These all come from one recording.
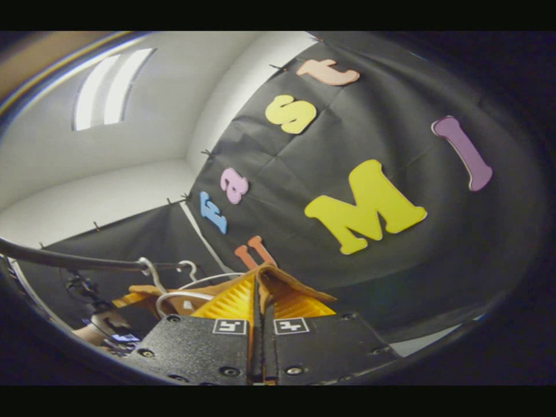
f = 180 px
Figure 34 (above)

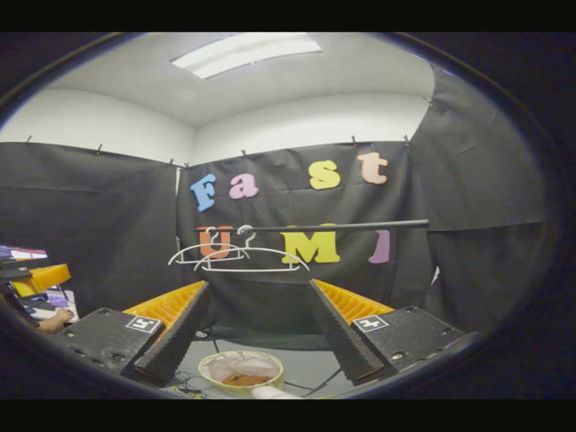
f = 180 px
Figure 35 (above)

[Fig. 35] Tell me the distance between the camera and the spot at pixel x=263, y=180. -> I'd say 111.5cm.
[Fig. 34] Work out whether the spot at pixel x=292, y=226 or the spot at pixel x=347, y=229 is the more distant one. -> That's the spot at pixel x=292, y=226.
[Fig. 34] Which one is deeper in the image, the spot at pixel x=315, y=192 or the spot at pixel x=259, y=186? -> The spot at pixel x=259, y=186.
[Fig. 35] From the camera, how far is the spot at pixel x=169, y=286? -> Close to 100.9cm.
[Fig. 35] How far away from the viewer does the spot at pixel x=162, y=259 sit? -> 99.4cm or so.
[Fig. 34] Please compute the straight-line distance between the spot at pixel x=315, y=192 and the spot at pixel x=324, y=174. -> Straight line: 8.5cm.
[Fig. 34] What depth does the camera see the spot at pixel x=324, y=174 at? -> The depth is 54.6cm.
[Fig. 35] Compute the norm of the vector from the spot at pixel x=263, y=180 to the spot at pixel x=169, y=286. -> Around 107.9cm, point to point.
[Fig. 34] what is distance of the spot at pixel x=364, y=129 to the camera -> 38.8cm or so.
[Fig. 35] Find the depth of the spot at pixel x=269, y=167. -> Depth: 111.6cm.
